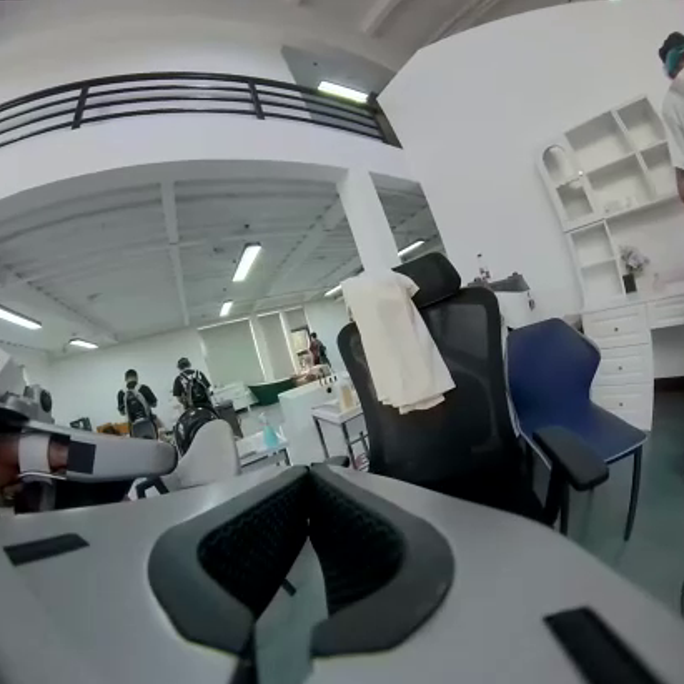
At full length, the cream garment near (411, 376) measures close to 419 mm.
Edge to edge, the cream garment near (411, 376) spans 193 mm.
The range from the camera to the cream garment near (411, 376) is 681 mm.
